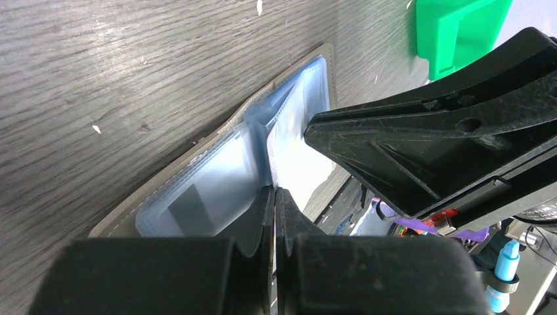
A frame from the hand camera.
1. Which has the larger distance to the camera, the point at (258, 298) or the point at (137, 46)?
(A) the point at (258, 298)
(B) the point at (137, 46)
B
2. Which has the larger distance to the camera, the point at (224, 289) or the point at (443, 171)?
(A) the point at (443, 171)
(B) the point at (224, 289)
A
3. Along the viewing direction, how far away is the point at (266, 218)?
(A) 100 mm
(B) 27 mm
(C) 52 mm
A
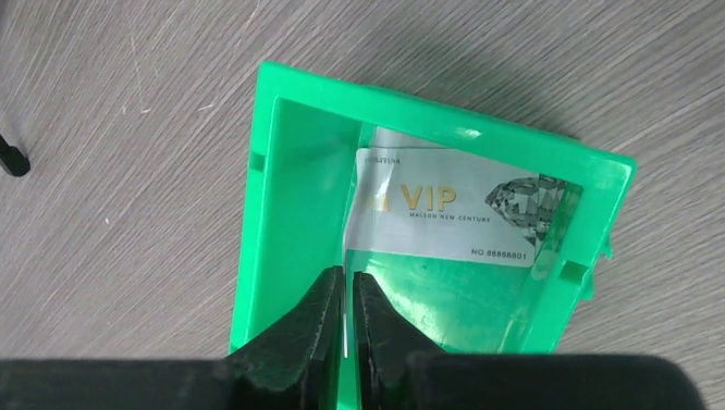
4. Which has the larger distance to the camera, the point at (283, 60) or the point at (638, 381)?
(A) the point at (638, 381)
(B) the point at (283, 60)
B
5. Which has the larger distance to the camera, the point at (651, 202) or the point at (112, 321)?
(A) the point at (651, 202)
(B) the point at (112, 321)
B
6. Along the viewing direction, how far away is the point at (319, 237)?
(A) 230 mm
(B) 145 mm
A
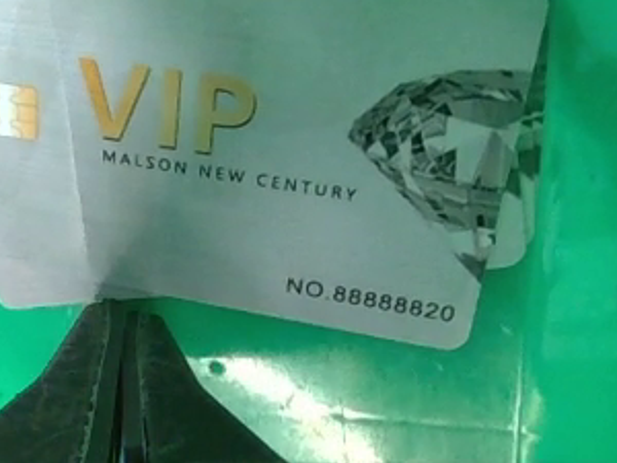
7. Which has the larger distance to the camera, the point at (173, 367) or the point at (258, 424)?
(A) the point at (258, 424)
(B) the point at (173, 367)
A
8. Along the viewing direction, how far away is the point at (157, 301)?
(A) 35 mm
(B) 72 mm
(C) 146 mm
C
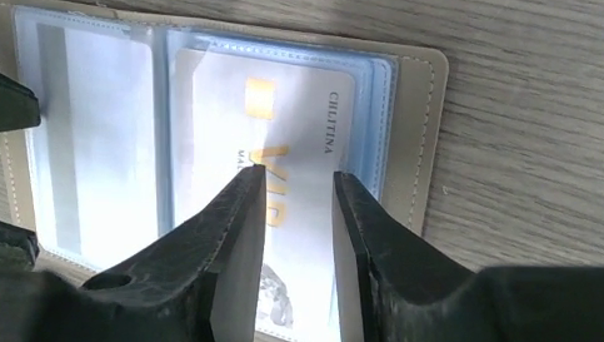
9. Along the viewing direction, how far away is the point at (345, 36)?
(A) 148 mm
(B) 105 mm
A
